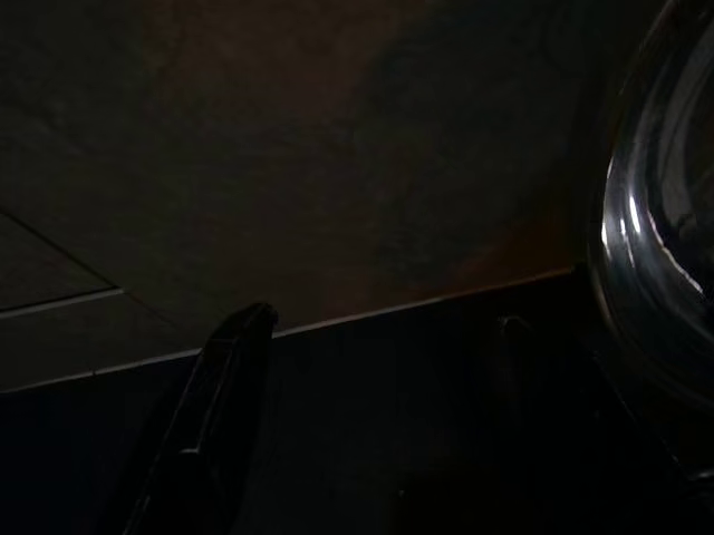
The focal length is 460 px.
What's farther from the viewpoint: the spot at pixel [233, 361] or the spot at pixel [143, 123]?

the spot at pixel [143, 123]

Tell me how far into the scene the spot at pixel [324, 118] sits, measured from the camera.

roughly 28.3 cm

How far away from the viewer does the spot at pixel [144, 93] sit?

roughly 23.4 cm

Can you tell how far the spot at pixel [191, 392] is from the camera?

roughly 7.3 cm

Give me the depth of the spot at pixel [244, 156].

roughly 30.0 cm

What's the depth of the spot at pixel [334, 148] in this frame?

roughly 31.2 cm

what's the real distance the spot at pixel [334, 148] to the spot at pixel [143, 123]

roughly 11.9 cm

